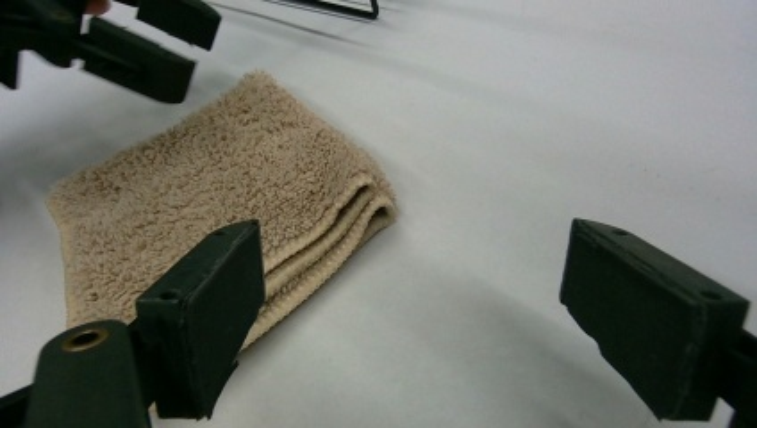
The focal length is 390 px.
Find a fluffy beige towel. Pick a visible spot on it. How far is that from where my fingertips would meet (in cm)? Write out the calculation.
Where the fingertips would meet: at (408, 236), depth ~ 11.2 cm
Fluffy beige towel: at (254, 161), depth ~ 18.1 cm
Forward = object depth - fingertip depth = 18.1 - 11.2 = 6.9 cm
Right of the fingertips ~ -6.7 cm
Down from the fingertips ~ -3.1 cm
Straight-line distance = sqrt(forward**2 + right**2 + down**2) = sqrt(6.9**2 + (-6.7)**2 + (-3.1)**2) = 10.1 cm
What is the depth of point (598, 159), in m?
0.158
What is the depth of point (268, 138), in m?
0.189
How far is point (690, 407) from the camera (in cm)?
6.5
